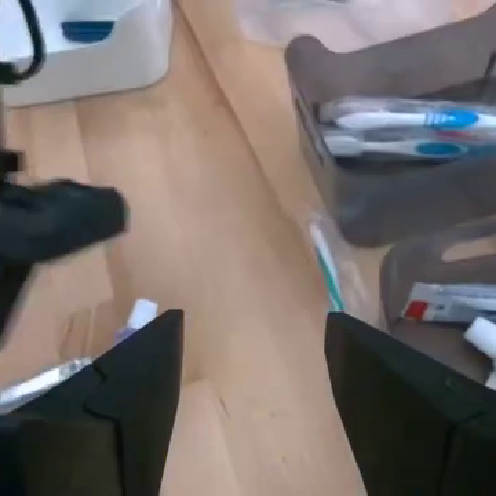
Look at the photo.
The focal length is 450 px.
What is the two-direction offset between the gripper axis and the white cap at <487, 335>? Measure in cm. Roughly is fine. 13 cm to the right, 7 cm down
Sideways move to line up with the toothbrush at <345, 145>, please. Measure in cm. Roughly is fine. 8 cm to the right
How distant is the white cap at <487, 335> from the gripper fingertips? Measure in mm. 188 mm
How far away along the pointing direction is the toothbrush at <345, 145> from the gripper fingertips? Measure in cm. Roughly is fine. 24 cm
